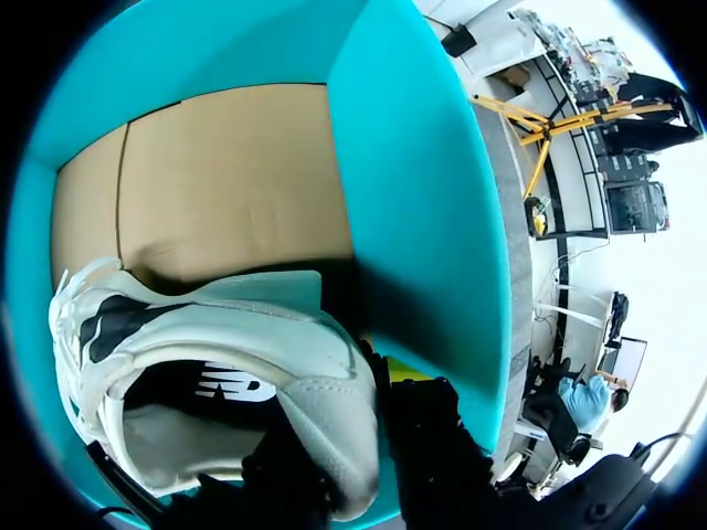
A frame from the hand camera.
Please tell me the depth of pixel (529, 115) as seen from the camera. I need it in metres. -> 1.196 m
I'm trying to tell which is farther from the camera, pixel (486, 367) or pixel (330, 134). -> pixel (330, 134)
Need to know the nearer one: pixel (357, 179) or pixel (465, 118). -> pixel (465, 118)
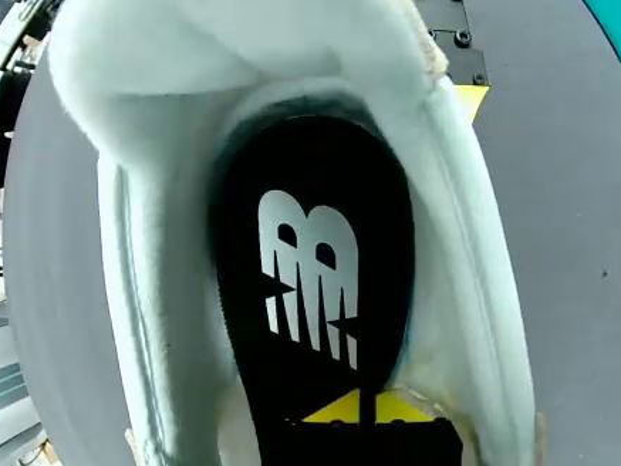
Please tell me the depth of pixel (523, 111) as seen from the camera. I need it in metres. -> 0.112 m
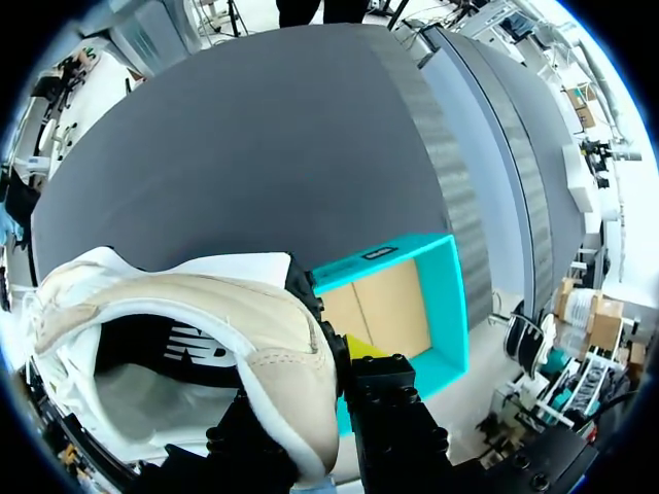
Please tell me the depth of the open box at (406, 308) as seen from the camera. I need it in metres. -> 0.445 m
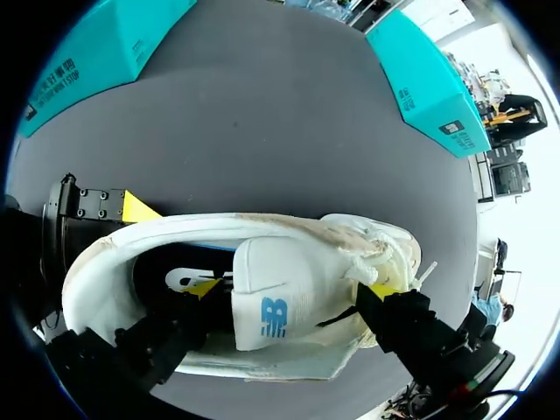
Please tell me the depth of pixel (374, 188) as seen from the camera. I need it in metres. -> 0.217 m
